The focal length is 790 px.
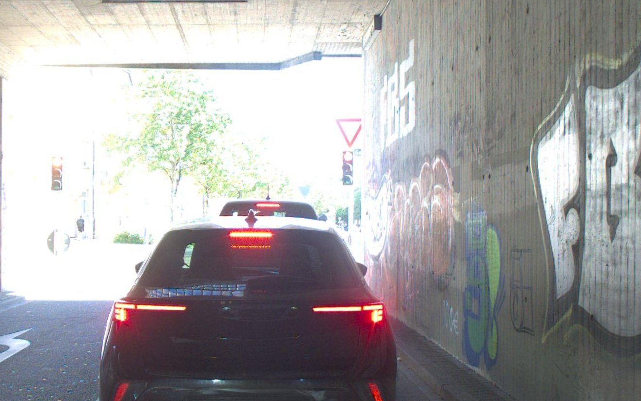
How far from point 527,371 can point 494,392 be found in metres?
0.50

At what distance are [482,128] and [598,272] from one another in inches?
111

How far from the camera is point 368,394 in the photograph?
4386mm

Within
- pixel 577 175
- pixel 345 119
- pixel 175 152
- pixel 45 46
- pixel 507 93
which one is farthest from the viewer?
pixel 175 152

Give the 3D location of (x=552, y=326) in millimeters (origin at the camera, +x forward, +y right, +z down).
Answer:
(5956, 1737, 898)

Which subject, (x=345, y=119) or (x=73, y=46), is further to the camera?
(x=345, y=119)

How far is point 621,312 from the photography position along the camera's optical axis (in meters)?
4.85

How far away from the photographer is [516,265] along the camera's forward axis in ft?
22.2

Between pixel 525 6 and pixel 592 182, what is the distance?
1.95m

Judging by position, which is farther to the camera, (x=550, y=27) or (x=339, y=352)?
(x=550, y=27)

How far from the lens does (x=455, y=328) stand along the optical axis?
8.76 metres

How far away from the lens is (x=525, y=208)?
21.4 feet

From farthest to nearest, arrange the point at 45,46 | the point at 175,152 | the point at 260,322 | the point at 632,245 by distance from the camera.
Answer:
the point at 175,152 → the point at 45,46 → the point at 632,245 → the point at 260,322

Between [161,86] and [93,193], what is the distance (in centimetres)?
1117

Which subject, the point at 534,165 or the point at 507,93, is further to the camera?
the point at 507,93

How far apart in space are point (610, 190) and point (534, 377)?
1.87m

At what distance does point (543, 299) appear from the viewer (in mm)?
6150

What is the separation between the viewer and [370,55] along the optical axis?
49.7 ft

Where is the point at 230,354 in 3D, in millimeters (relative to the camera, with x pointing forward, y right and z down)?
(4216, -485, 795)

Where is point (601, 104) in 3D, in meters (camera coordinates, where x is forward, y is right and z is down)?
(5.19, 1.81, -0.59)

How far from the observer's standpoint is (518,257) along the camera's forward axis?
264 inches

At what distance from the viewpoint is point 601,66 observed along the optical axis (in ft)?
17.0

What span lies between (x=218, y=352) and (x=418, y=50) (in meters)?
7.31
